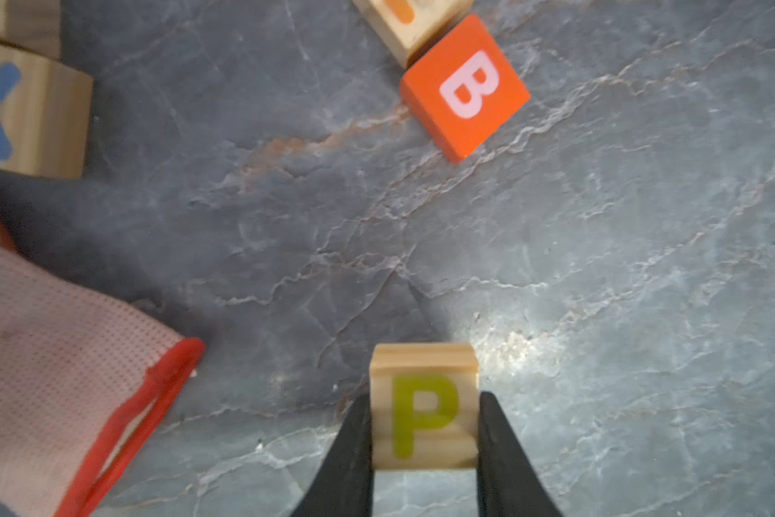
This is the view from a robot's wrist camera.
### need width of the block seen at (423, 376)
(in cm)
Around 2.9 cm, I'd say.

